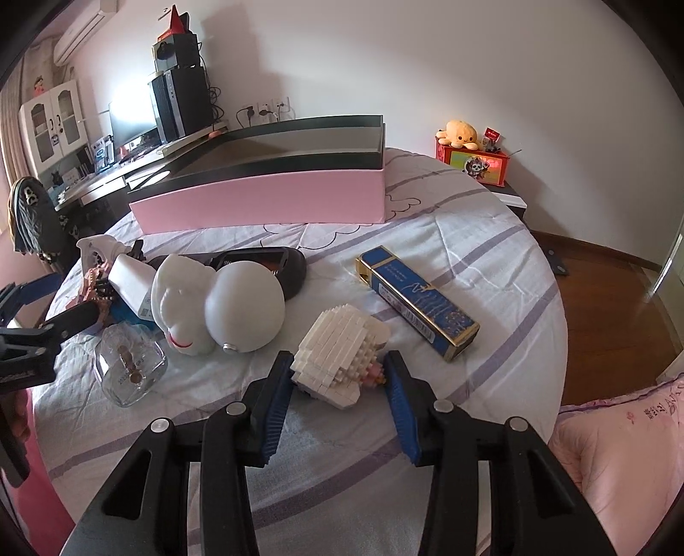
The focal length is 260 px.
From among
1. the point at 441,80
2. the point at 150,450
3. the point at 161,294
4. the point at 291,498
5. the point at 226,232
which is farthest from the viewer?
the point at 441,80

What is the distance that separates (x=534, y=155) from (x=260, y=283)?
1581 mm

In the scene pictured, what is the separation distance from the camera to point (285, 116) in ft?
3.662

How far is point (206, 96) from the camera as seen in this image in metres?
0.948

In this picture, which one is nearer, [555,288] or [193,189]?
[555,288]

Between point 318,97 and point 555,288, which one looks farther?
point 318,97

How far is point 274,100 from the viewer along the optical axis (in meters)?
1.051

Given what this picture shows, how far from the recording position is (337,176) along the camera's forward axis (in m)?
0.184

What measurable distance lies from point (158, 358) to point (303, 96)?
1.355 metres

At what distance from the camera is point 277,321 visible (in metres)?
0.122

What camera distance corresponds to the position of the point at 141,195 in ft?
0.707

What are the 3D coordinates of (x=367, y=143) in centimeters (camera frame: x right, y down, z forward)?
(4.7, -23.0, 35.7)

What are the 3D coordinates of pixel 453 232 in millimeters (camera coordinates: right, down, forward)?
(91, -47, 187)

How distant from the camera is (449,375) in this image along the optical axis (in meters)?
0.109

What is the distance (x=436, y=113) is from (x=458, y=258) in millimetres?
1239

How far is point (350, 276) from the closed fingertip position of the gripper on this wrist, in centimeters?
5.7

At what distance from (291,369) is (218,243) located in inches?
6.17

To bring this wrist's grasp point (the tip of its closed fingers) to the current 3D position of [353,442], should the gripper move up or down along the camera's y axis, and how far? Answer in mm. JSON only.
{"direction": "down", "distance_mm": 22}

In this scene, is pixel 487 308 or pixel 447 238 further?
pixel 447 238

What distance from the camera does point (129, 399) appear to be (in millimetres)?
103

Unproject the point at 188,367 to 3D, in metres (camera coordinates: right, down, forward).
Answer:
(-0.080, 0.040, 0.123)

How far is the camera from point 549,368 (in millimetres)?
100

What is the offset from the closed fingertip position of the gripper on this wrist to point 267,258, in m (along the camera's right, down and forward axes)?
(-0.047, -0.059, 0.039)

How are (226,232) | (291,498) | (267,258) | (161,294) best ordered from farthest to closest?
(226,232), (267,258), (161,294), (291,498)

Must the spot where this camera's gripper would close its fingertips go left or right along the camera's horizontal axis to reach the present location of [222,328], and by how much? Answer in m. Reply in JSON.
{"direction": "left", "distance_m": 0.052}

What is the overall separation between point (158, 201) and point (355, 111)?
1183mm

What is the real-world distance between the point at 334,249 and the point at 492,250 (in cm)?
11.8
